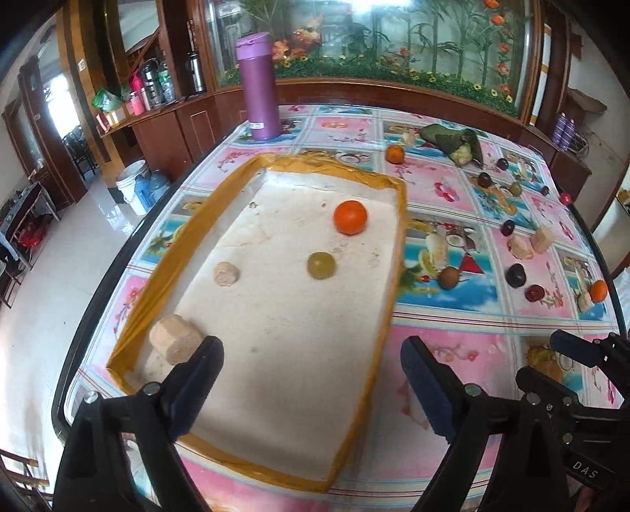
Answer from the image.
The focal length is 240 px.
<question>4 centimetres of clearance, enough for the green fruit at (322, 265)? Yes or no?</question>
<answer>yes</answer>
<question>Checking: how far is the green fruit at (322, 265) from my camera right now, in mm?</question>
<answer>207</answer>
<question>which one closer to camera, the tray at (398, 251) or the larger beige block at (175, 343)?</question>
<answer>larger beige block</answer>
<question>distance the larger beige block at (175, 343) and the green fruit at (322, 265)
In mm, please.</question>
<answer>136</answer>
